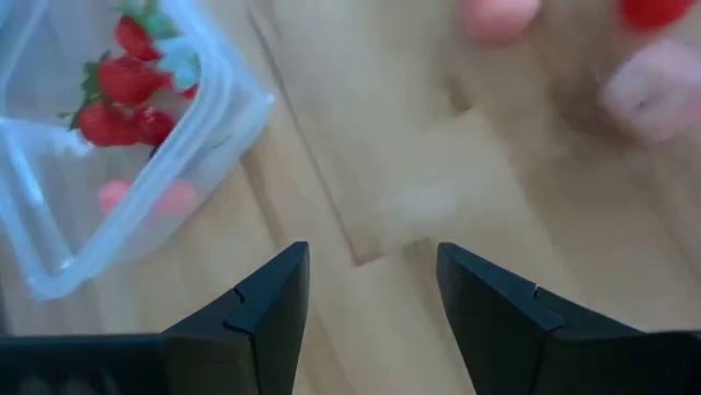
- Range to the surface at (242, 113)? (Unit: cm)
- The surface at (242, 113) sits about 21.6 cm away.
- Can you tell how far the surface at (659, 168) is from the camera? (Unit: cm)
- About 13.3 cm from the camera.
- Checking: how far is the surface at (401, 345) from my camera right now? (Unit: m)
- That's 0.175 m.
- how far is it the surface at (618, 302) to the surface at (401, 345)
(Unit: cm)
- It's about 9.3 cm.
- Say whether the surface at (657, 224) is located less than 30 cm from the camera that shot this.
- yes
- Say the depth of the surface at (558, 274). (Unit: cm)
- Approximately 14.7 cm.
